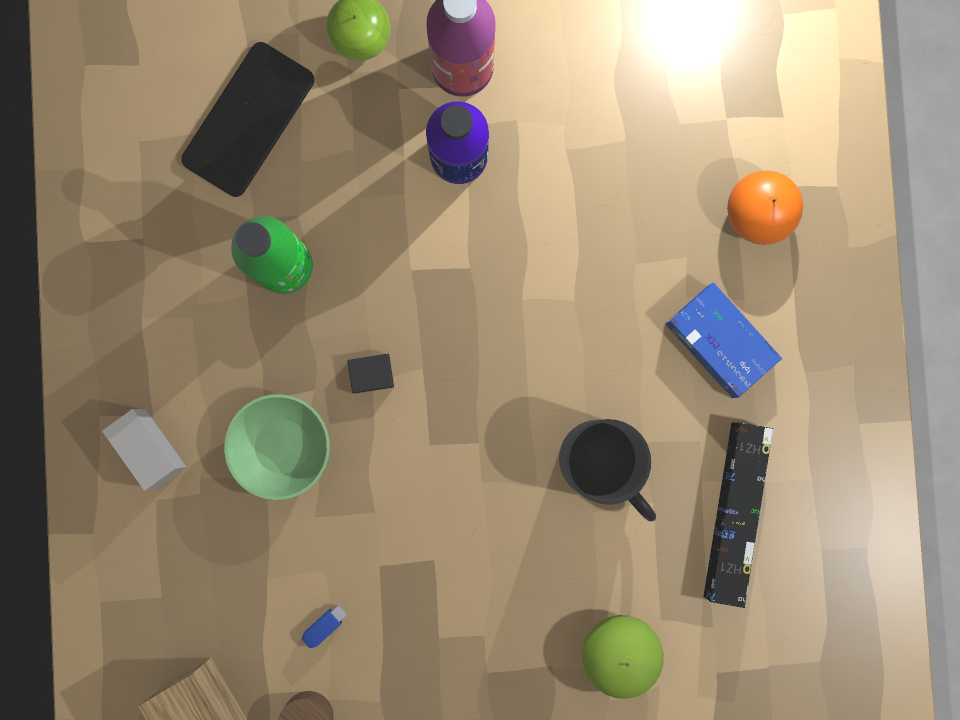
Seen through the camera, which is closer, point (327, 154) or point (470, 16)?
point (470, 16)

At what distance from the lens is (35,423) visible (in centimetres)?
159.4

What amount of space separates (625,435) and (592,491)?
6.8 cm

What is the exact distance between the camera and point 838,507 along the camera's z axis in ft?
4.024

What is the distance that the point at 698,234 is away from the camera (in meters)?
1.243

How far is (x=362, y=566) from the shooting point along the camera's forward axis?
1222 mm

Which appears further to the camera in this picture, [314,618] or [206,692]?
[314,618]

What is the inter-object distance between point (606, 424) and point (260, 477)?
0.365 meters

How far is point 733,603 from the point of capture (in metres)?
1.180

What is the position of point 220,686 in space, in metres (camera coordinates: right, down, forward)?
(-0.264, 0.333, 1.193)

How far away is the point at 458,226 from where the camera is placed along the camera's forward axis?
4.076 feet

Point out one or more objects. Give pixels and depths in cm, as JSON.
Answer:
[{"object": "bowl", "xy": [277, 447], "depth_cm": 122.5}, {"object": "box", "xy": [723, 341], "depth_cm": 120.1}]

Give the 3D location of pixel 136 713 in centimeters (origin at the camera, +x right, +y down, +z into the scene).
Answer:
(-35.6, 36.6, 121.3)

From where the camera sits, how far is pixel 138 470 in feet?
3.875

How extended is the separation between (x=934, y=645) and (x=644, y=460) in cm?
101.2

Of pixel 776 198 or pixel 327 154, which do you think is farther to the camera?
pixel 327 154

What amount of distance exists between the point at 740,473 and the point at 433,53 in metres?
0.520

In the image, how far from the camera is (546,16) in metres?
1.255
